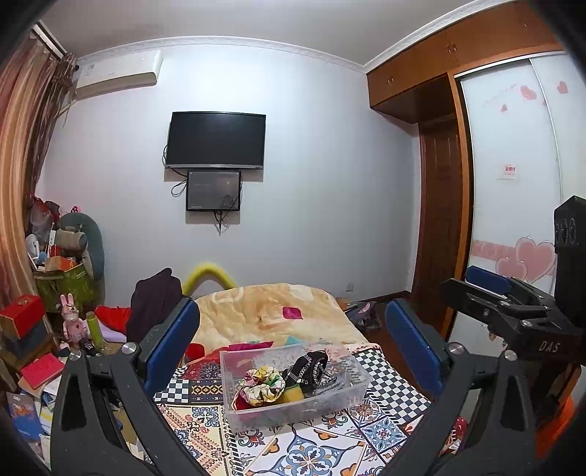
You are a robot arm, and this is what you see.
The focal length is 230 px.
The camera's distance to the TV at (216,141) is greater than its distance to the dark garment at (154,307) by 66.6 centimetres.
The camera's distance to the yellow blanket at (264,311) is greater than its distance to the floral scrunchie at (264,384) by 61.2 centimetres.
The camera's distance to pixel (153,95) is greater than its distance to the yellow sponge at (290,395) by 99.5 centimetres.
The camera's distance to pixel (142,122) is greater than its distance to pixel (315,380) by 96.9 centimetres.
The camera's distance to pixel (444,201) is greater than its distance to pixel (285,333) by 112.3 centimetres.
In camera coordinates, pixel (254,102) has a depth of 158.3 centimetres.
